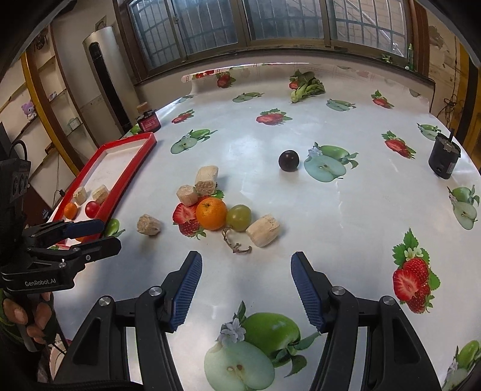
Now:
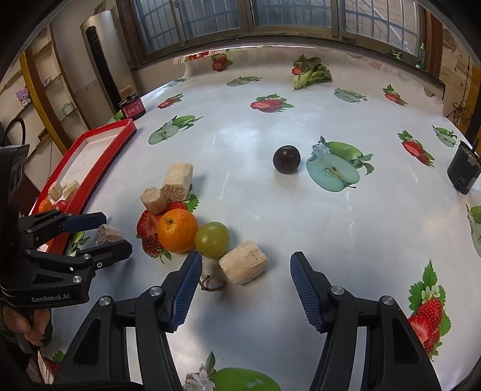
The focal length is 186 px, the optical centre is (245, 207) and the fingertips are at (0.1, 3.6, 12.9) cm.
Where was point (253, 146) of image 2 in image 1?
[262, 153]
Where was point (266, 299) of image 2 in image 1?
[282, 258]
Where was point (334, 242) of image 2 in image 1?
[327, 216]
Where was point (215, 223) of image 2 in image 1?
[240, 205]
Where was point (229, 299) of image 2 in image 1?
[254, 259]
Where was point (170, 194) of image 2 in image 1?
[201, 189]
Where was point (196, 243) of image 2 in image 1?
[228, 219]
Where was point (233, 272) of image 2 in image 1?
[257, 234]
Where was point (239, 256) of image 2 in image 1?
[261, 223]
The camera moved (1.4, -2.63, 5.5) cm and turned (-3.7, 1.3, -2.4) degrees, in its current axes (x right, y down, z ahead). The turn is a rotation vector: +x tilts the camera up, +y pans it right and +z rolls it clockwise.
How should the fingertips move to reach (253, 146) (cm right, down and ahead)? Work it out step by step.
Match in image 1: (262, 153)
Lens distortion: small
Corrected for the turn = (262, 153) rotated by (3.7, -1.3, 2.4) degrees = (261, 141)
Shift in x = 261 − 253 = 8 px, too small to triangulate
Depth ≈ 21.5 cm
Right of the camera ≈ 1.1 cm
Down from the camera ≈ -7.3 cm
Offset = (right, down, depth) − fingertips = (1.1, -7.3, 21.5) − (0.1, 3.6, 12.9) = (1.0, -10.9, 8.6) cm
Between the fingers? no
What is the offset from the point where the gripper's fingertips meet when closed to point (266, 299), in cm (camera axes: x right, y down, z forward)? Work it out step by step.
Match in image 1: (282, 258)
Lens distortion: too large to triangulate
Depth ≈ 11.6 cm
Right of the camera ≈ 1.5 cm
Down from the camera ≈ 6.3 cm
Offset = (right, down, depth) − fingertips = (1.5, 6.3, 11.6) − (0.1, 3.6, 12.9) = (1.4, 2.7, -1.3) cm
Between the fingers? no
